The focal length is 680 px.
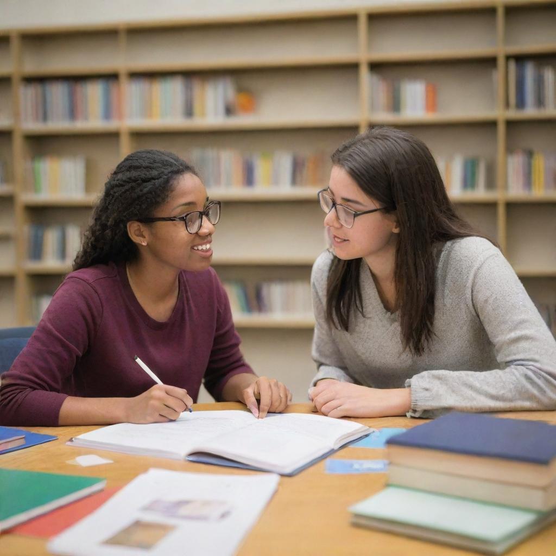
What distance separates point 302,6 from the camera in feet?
13.4

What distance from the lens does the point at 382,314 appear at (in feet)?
5.60

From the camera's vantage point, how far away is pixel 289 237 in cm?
426

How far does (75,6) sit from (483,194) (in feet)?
9.21

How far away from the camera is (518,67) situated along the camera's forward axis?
3729mm

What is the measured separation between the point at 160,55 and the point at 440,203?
3.12 m

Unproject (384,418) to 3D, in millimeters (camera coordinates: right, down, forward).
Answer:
(218, 288, 1387)

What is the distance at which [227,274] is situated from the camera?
432 centimetres

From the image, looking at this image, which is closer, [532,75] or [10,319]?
[532,75]

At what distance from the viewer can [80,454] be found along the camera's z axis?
118 cm

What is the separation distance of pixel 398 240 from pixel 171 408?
0.68 meters

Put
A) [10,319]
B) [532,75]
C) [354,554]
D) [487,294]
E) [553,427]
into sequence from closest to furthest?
1. [354,554]
2. [553,427]
3. [487,294]
4. [532,75]
5. [10,319]

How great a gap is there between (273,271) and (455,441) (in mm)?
3427

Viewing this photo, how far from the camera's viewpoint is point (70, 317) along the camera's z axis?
5.06 feet

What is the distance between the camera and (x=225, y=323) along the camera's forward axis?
1903 millimetres

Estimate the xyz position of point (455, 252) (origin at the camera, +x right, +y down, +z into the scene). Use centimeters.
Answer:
(42, -6, 160)

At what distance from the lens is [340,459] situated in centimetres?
112

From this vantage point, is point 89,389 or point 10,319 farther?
point 10,319

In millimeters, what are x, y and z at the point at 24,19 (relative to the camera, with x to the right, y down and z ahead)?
(-1637, -1668, 4363)

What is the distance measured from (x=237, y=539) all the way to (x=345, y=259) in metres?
1.03

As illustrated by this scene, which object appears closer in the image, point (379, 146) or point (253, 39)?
point (379, 146)

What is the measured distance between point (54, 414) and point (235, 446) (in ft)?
1.60

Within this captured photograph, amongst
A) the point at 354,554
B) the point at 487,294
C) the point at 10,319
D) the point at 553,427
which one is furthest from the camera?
the point at 10,319
